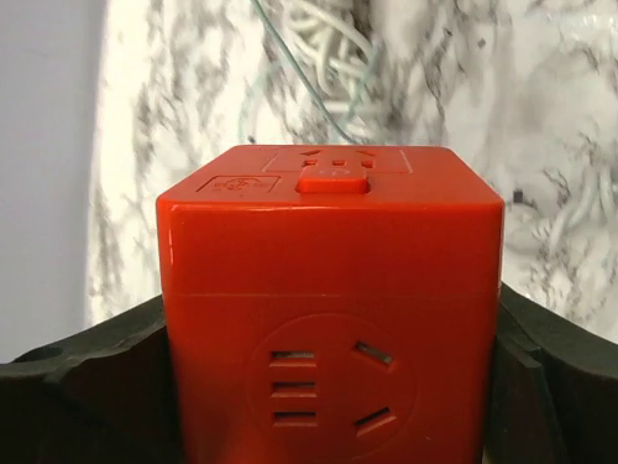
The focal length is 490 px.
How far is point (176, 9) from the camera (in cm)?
48.0
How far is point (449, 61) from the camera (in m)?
0.344
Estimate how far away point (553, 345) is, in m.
0.078
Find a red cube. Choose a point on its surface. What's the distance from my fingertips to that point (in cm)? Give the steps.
Where the fingertips would meet: at (349, 266), depth: about 14.9 cm
Red cube: at (330, 272), depth: about 8.3 cm
Ahead = object depth - fingertip depth = 8.3 - 14.9 = -6.6 cm
Right of the fingertips: about 0.0 cm
Down from the fingertips: about -0.7 cm
Total distance = sqrt(ahead^2 + right^2 + down^2) = sqrt((-6.6)^2 + 0.0^2 + (-0.7)^2) = 6.6 cm
